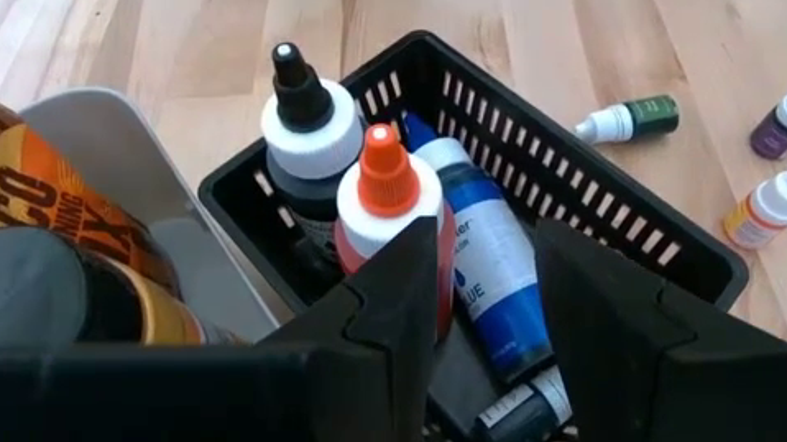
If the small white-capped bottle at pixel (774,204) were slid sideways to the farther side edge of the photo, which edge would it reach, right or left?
left
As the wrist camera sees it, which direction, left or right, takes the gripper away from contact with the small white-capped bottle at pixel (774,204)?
left
